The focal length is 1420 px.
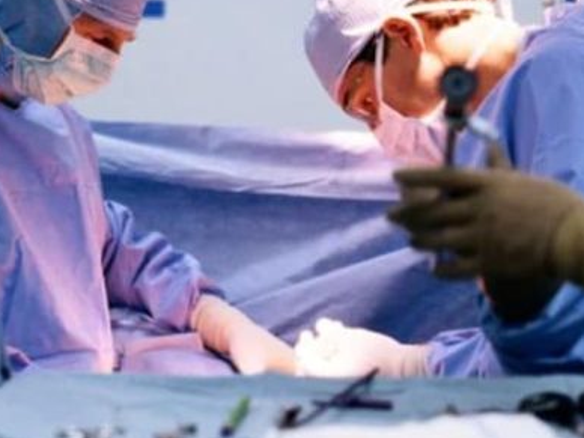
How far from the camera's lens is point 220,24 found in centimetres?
341

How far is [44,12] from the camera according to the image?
2.50 metres

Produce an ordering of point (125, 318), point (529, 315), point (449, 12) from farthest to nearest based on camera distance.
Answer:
point (125, 318)
point (449, 12)
point (529, 315)

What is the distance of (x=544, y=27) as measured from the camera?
85.2 inches

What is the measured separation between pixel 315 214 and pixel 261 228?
0.38 ft

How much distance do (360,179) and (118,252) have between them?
1.67ft

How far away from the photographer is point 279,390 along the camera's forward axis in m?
1.34

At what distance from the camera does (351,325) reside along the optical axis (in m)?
2.80

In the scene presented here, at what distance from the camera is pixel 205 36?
3.42 m

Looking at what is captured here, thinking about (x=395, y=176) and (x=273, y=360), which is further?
(x=273, y=360)

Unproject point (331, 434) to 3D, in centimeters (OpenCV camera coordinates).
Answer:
(3, 17, 110)

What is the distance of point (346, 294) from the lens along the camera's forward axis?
9.22 ft

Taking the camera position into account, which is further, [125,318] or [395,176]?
[125,318]

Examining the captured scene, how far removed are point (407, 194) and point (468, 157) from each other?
3.21ft

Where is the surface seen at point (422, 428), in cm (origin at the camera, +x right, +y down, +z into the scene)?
(10, 17, 114)

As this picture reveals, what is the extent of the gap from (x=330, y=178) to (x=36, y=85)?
2.17ft

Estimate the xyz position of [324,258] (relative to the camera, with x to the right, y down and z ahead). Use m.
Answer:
(0.07, 0.08, 2.88)

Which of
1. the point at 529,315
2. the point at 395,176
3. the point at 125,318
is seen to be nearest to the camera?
the point at 395,176

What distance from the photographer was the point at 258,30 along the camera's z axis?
3402 millimetres

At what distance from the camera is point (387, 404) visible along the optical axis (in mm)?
1281

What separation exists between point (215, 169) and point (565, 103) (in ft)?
3.84

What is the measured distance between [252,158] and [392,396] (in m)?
1.63

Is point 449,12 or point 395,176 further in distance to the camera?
point 449,12
